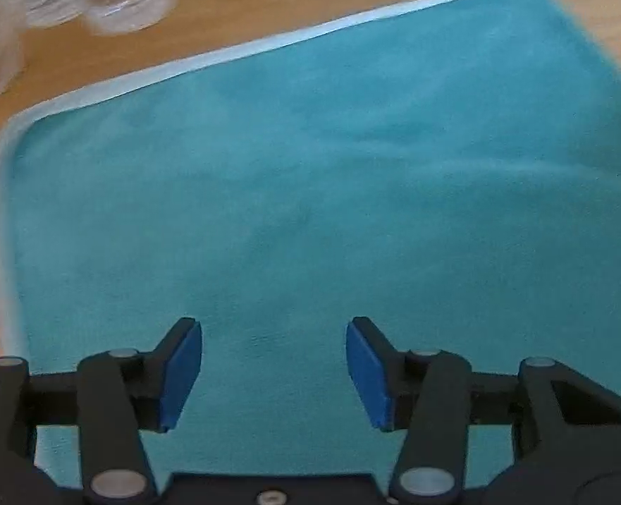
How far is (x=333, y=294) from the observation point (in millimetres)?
212

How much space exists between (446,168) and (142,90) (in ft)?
0.537

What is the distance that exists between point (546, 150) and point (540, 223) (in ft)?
0.147

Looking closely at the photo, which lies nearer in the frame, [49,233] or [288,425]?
[288,425]

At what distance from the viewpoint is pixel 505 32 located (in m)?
0.291

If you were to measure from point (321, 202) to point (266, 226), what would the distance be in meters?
0.027

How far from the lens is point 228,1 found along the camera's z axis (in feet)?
1.019

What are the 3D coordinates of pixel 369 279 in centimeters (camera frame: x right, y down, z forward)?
(2.4, 1.1, 21.5)

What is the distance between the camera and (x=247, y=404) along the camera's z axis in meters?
0.191

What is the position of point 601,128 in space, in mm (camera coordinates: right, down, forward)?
(160, -64, 254)

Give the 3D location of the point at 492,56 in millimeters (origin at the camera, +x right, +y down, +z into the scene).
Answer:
(107, -110, 280)

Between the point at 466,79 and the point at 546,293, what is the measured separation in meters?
0.126

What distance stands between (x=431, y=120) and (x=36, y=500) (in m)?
0.242

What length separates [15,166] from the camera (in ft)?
0.796

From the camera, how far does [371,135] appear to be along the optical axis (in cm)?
25.1

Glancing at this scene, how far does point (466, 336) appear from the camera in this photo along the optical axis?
0.203m

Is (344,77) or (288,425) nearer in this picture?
(288,425)

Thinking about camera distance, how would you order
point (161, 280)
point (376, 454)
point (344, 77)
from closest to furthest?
point (376, 454)
point (161, 280)
point (344, 77)

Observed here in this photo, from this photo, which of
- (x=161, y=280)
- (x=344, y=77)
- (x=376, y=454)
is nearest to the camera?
(x=376, y=454)

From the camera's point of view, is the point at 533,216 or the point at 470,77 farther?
the point at 470,77

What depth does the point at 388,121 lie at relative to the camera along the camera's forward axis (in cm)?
25.5

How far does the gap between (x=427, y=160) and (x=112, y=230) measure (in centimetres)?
14.8

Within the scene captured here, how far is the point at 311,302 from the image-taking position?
211mm
